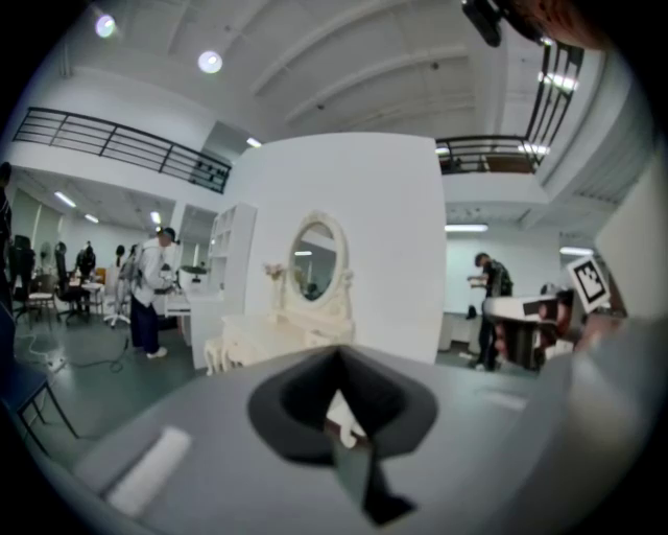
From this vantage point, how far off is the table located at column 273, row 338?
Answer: roughly 31.4 inches
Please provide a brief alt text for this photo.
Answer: A fisheye view shows a large white room with an upper railing, furniture and several people at work.
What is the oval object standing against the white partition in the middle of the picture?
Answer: A mirror with an ornate frame
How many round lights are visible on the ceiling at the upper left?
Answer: There are two round lights at the upper left.
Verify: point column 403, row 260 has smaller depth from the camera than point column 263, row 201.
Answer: yes
